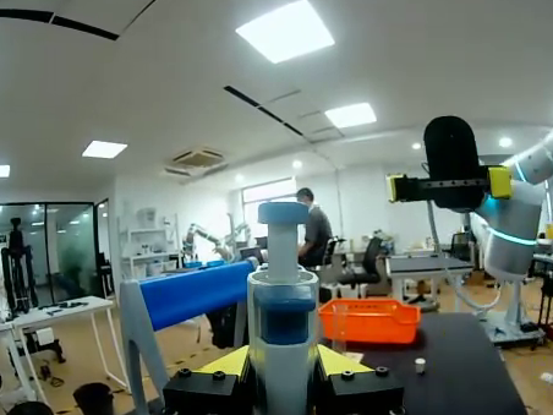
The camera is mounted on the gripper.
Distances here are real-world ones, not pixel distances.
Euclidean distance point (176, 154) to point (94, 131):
1.6 m
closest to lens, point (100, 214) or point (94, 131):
point (94, 131)
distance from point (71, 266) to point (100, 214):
1.4 m
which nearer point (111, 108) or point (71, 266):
point (111, 108)
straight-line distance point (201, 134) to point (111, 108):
1.4 m
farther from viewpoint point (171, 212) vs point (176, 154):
point (171, 212)
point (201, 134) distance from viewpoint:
3.5 m
